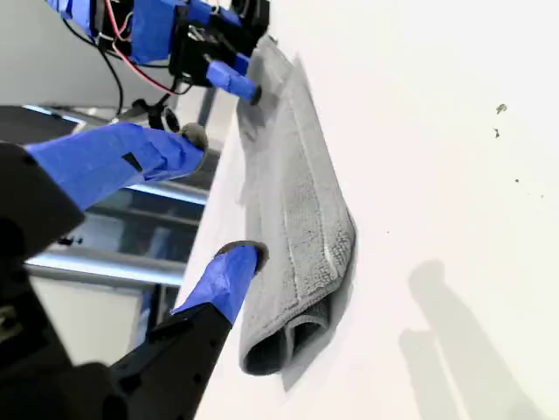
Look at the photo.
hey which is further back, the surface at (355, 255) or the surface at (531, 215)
the surface at (355, 255)
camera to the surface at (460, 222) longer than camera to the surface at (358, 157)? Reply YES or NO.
NO
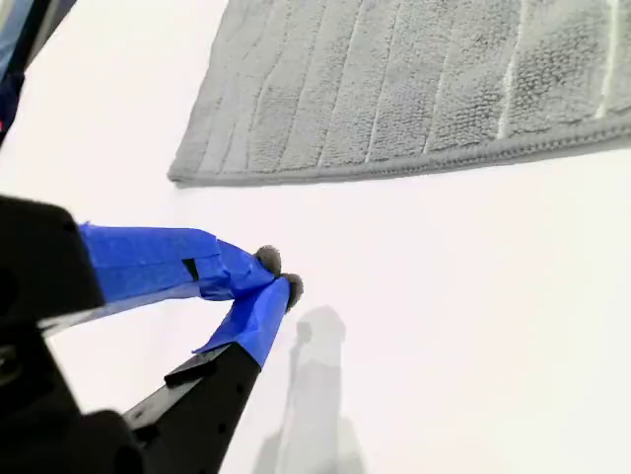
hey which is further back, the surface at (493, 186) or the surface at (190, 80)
the surface at (190, 80)
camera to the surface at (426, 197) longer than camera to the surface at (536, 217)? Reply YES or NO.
YES
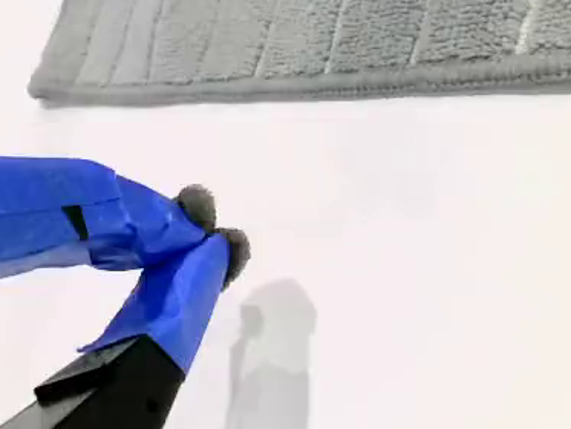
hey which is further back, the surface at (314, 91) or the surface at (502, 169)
the surface at (314, 91)
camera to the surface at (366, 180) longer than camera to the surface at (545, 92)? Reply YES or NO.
YES
